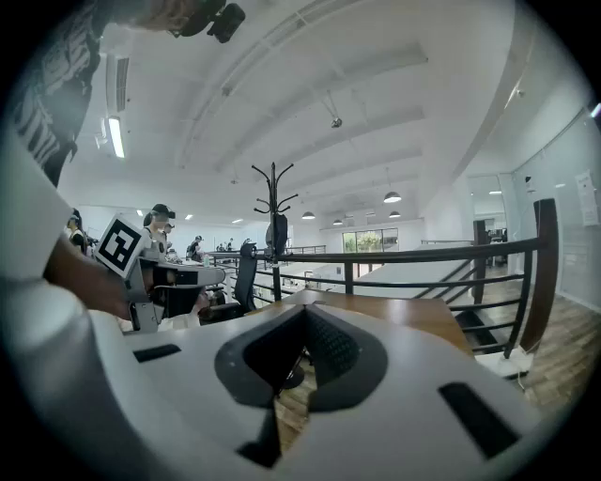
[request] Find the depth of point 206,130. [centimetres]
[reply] Roughly 237.5 centimetres from the viewpoint.
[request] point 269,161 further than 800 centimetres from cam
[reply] No
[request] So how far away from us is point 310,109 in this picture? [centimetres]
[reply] I'd say 230.2 centimetres.
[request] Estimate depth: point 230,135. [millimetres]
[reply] The camera is 2777 millimetres from point 230,135.
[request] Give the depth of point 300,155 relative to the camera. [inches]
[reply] It's about 152.1 inches away.
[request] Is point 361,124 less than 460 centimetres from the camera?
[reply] Yes
